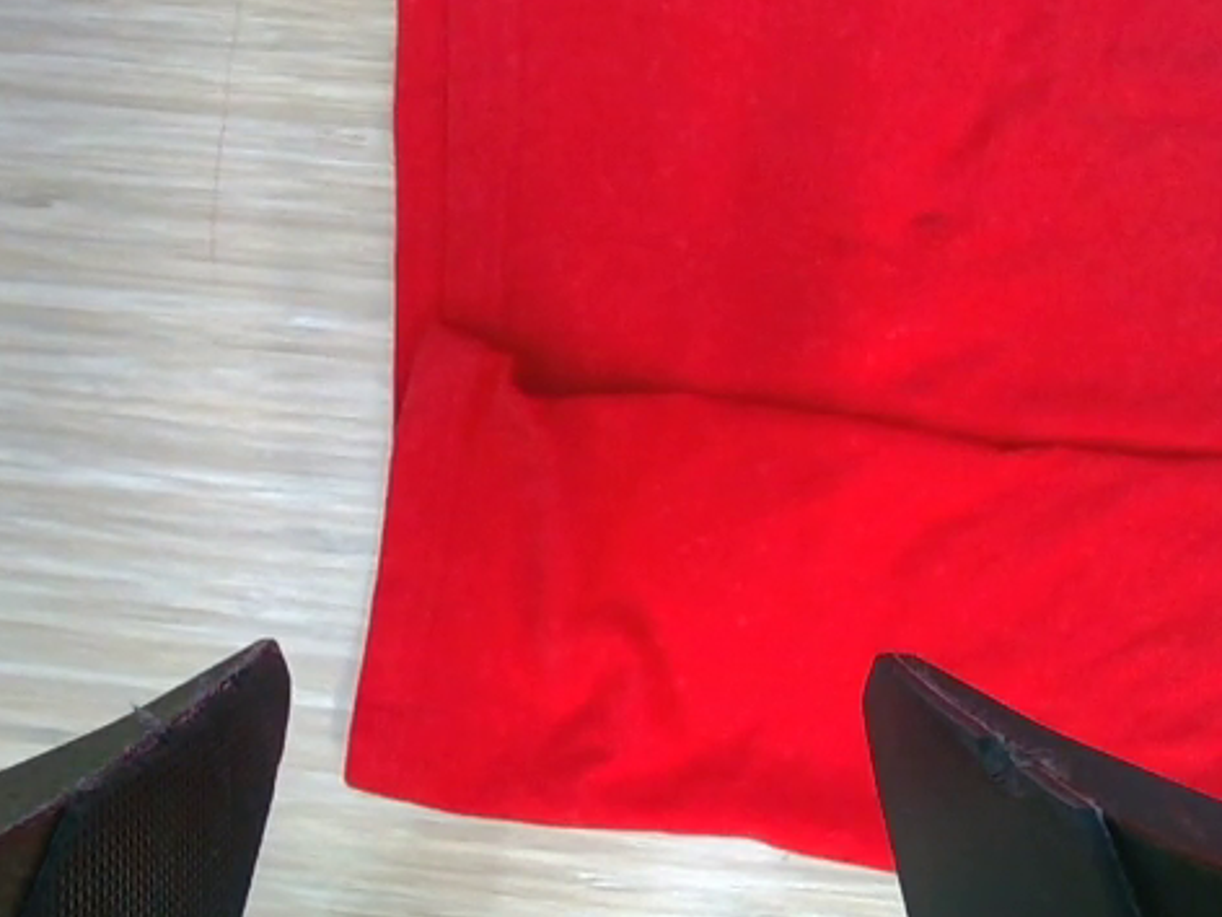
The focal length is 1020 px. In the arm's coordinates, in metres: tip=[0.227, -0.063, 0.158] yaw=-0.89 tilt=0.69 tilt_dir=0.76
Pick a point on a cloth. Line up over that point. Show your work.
Cloth: pixel (935, 291)
Where the gripper would land: (626, 515)
Offset right in the image ≈ 0.083 m
Offset up in the image ≈ 0.061 m
Image right, in the arm's axes = (cos(yaw), sin(yaw)) = (cos(-0.89), sin(-0.89)) = (0.629, -0.777)
Image up, in the arm's axes = (-sin(yaw), cos(yaw)) = (0.777, 0.629)
Move = offset right × image right + offset up × image up = 0.083 × (0.629, -0.777) + 0.061 × (0.777, 0.629) = (0.100, -0.026) m
New position = tip + move = (0.227, -0.063) + (0.100, -0.026) = (0.327, -0.089) m
Length of the move = √(0.100² + (-0.026)²) = 0.103 m
Lined up before the move (within 0.02 m)? 0.103 ≥ 0.02, so no
